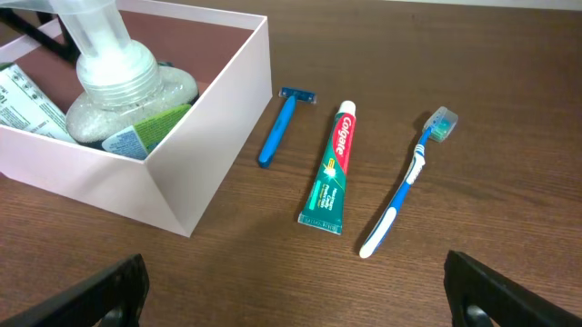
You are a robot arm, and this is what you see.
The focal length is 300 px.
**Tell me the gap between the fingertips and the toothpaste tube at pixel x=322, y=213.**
about 14.3 centimeters

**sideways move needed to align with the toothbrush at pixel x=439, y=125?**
15.0 centimeters right

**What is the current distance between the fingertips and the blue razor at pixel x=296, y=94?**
about 26.8 centimeters

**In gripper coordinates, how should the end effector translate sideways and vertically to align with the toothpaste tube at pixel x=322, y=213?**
2.6 centimeters right / 6.4 centimeters down

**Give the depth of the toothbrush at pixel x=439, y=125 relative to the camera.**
about 29.4 centimeters

